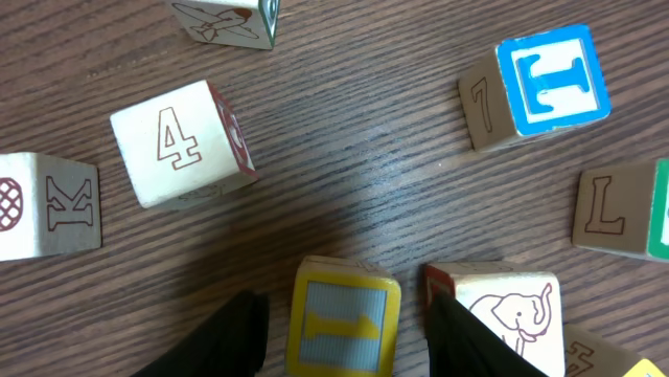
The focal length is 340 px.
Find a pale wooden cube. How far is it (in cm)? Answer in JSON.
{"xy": [49, 192], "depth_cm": 10.0}
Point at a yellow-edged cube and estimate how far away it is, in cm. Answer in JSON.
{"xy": [347, 293], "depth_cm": 9.3}
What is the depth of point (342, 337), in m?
0.092
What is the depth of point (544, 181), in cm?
12.8
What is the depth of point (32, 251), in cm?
9.4
